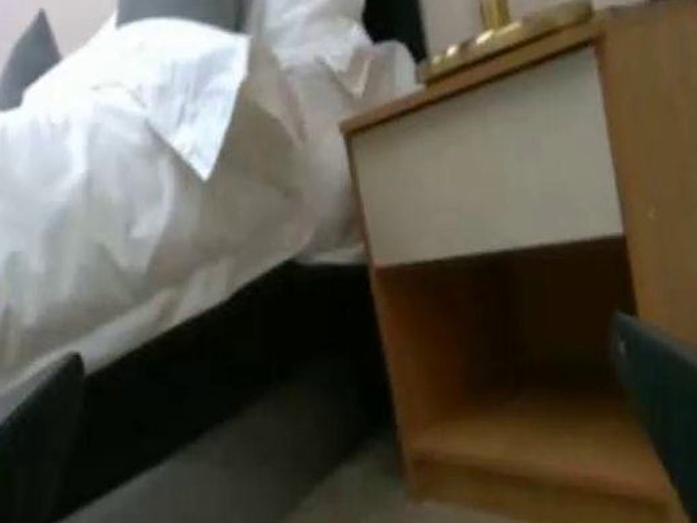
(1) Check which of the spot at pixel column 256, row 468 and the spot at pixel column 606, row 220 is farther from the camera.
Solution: spot at pixel column 256, row 468
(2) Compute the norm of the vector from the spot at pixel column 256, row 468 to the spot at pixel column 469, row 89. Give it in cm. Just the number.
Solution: 52.9
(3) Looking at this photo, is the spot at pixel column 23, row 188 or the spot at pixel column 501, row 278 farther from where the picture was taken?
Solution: spot at pixel column 501, row 278
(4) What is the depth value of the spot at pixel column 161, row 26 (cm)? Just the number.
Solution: 84.3
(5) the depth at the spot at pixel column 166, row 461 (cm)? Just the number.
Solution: 84.6
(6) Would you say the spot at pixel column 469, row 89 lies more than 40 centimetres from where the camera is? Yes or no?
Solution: Yes.
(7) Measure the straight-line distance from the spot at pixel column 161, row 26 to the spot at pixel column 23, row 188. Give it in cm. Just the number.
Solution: 25.6
